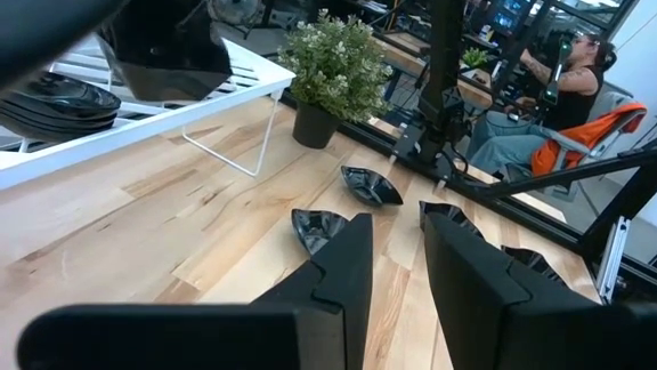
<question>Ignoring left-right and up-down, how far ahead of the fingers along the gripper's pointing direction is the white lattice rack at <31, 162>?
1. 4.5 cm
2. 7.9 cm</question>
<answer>2.</answer>
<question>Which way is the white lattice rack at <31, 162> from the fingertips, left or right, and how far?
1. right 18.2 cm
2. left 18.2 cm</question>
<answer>2.</answer>
